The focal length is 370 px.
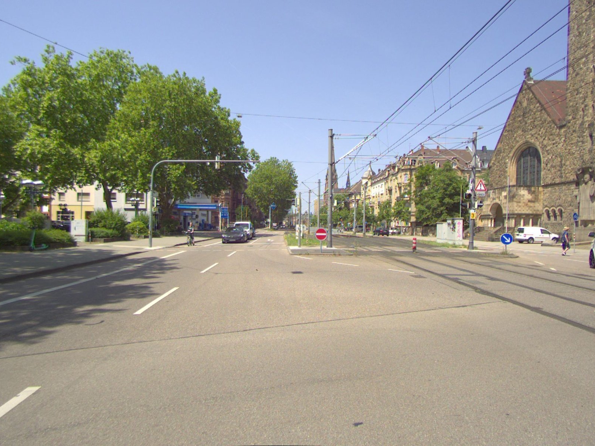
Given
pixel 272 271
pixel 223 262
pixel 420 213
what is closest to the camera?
pixel 272 271

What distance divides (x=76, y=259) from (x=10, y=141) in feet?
140

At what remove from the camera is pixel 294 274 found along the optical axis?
11.0m

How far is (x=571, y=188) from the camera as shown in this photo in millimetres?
42153

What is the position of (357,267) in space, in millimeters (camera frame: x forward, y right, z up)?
(12478, 1994, -1456)

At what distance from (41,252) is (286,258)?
429 inches

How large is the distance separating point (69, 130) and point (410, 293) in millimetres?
47332

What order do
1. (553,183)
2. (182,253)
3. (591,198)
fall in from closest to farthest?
(182,253) → (591,198) → (553,183)

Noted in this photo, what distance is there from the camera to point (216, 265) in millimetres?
13302

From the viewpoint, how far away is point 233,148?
49.3m

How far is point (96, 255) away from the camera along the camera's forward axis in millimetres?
15528

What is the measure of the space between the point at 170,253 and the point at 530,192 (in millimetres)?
46380

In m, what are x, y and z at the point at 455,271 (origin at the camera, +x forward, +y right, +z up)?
(11.92, 5.01, -1.50)

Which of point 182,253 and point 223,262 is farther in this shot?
point 182,253

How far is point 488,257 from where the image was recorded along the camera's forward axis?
17.3 m

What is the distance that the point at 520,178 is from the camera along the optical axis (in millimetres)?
51821

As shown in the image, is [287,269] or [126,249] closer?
[287,269]

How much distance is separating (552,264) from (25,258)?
20377 mm

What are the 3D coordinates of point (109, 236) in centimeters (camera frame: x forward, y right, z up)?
(2696, -1417, -103)

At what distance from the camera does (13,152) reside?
41270mm

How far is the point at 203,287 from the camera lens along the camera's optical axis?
8.62 meters

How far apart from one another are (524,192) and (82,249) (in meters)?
49.1

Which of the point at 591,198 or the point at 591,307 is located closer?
the point at 591,307
